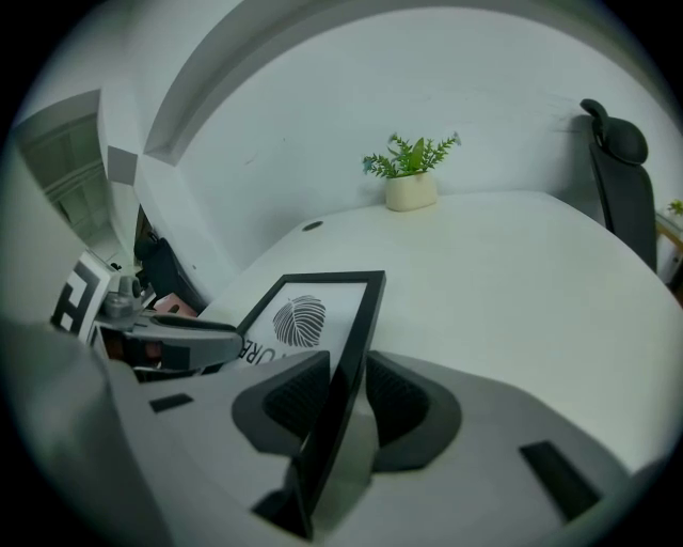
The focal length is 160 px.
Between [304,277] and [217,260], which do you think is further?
[217,260]

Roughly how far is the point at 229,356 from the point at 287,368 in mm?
98

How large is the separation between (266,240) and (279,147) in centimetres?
41.1

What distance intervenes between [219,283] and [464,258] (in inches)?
46.01

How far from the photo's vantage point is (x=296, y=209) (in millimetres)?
572

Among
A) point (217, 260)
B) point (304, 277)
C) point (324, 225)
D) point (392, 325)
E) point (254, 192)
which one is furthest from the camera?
point (217, 260)

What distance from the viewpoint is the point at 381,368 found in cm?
8.5

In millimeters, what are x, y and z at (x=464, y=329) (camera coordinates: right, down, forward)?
(98, 48, 110)

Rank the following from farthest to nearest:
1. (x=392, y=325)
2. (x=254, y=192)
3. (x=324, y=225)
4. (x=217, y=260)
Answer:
(x=217, y=260) > (x=254, y=192) > (x=324, y=225) > (x=392, y=325)

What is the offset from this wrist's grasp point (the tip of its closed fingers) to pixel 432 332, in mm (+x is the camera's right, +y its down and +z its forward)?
(79, -2, 12)

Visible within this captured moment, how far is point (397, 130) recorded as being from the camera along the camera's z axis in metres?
0.340

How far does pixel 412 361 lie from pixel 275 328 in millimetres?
129

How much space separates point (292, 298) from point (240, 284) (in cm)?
21.5

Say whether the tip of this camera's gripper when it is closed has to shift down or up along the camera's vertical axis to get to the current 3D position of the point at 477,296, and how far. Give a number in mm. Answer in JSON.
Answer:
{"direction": "up", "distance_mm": 29}

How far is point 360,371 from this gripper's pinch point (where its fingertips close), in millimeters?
28

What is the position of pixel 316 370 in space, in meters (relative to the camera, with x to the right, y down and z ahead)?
(-0.017, 0.059, 0.087)

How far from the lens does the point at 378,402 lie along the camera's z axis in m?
0.082

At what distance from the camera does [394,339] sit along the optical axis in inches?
4.96

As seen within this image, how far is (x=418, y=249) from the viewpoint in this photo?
219 millimetres

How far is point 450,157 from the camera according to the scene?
1.107 ft

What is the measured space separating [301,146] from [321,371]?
580 mm

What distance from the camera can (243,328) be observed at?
0.157 metres

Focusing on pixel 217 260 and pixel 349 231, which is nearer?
pixel 349 231

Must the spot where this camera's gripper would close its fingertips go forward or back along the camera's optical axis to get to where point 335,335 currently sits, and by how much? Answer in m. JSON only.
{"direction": "forward", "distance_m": 0.023}

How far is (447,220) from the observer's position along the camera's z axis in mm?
265

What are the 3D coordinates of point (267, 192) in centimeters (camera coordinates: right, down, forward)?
(-30.3, -30.7, 55.7)

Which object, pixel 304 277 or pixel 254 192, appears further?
pixel 254 192
